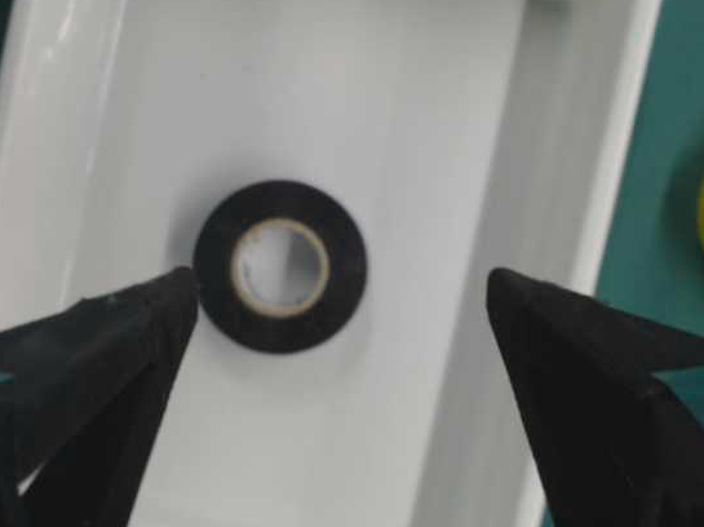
Operator: Estimate depth: the pale cardboard core near (280,266).
Robot: Its depth is about 32.8 centimetres.
Operator: Estimate depth: the point at (217,178).
Robot: Its depth is about 33.4 centimetres.
Operator: Estimate depth: the point at (230,340).
Robot: Its depth is about 31.5 centimetres.
Operator: Estimate depth: the point at (207,141).
Robot: Its depth is about 33.4 centimetres.
Operator: Estimate depth: the point at (654,372).
Robot: Its depth is about 10.4 centimetres.
Operator: Estimate depth: the point at (48,202).
Robot: Its depth is about 32.0 centimetres.
Operator: Range to the point at (35,351)?
Robot: That's 10.9 centimetres.
Operator: At what distance from the camera does the point at (554,491) appear?
Robot: The point at (554,491) sits about 13.3 centimetres away.
